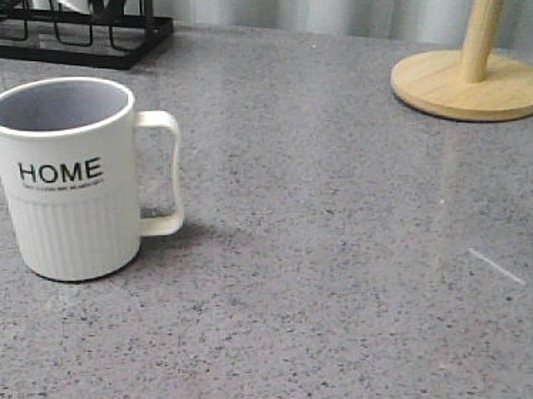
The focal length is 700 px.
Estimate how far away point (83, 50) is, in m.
0.719
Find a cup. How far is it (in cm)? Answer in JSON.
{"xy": [66, 154], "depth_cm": 34.7}
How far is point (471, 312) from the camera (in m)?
0.359
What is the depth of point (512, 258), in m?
0.395
